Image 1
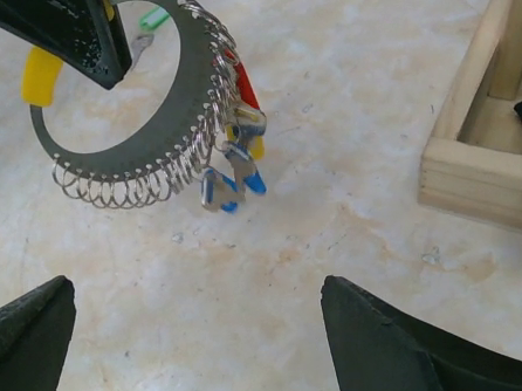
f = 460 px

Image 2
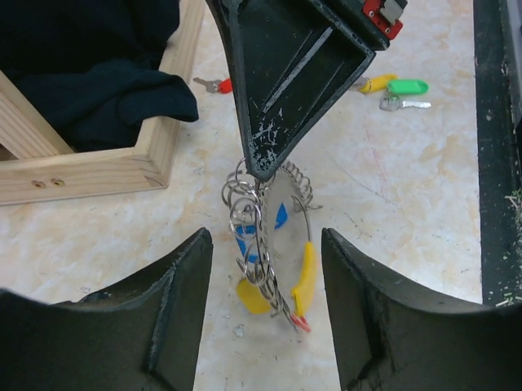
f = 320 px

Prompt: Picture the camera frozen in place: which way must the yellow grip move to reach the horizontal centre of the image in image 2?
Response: Left

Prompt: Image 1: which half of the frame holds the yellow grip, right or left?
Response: Left

